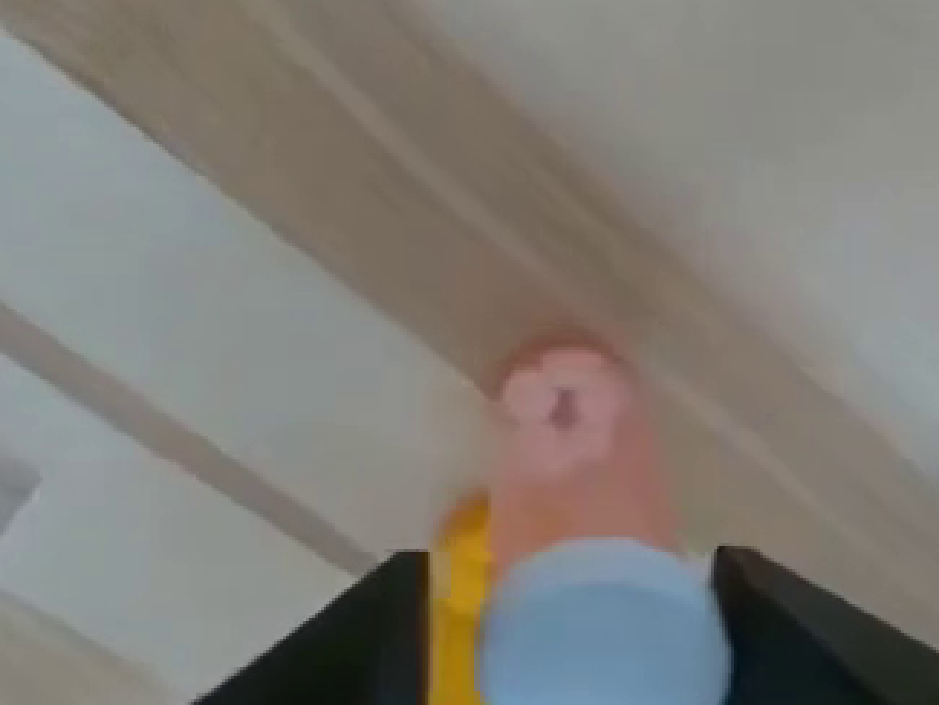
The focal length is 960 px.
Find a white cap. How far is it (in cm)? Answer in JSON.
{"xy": [605, 645], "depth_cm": 9.7}
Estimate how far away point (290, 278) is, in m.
0.154
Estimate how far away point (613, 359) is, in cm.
16.0
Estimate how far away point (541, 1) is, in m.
0.132
